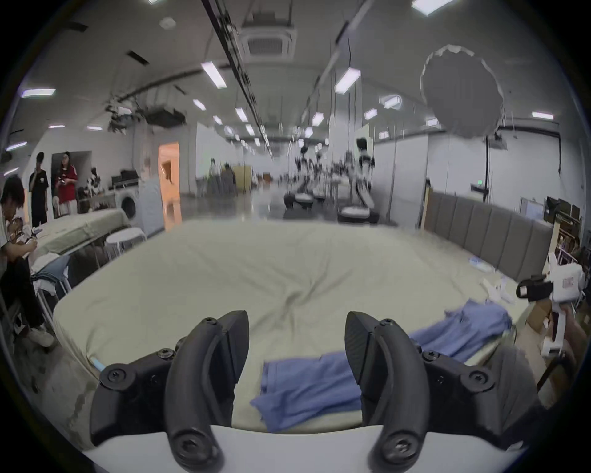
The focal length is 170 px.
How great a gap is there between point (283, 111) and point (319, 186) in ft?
14.726

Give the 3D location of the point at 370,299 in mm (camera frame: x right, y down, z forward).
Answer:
(207, 173, 438)

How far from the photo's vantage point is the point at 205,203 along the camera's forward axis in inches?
204.43

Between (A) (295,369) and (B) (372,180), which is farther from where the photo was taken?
(B) (372,180)

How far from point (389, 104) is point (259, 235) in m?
9.141

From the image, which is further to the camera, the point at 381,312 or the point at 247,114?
the point at 247,114

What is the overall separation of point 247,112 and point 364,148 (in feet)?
21.065

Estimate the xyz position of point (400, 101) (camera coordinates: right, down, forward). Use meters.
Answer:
(4.809, -6.242, 5.428)

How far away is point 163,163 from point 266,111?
5221 mm

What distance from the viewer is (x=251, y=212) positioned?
411.9 centimetres

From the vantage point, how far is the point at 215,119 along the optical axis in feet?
20.493

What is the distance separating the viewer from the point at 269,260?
2.081ft

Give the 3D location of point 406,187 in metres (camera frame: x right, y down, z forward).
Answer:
(2.155, -0.963, 2.870)

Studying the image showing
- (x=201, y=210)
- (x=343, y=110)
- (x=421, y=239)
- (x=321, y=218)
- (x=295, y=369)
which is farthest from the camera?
(x=343, y=110)

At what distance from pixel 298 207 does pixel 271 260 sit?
360.8 cm

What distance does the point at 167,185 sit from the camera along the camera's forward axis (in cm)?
593.3

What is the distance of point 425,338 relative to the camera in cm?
27.6

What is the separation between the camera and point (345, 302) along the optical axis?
16.80 inches

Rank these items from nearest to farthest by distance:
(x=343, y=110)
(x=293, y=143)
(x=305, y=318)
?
(x=305, y=318)
(x=343, y=110)
(x=293, y=143)

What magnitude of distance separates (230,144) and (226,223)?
7.609 meters

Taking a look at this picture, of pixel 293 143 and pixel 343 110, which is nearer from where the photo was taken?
pixel 343 110

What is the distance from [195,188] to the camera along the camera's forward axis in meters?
6.275

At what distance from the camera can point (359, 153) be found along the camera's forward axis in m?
2.569
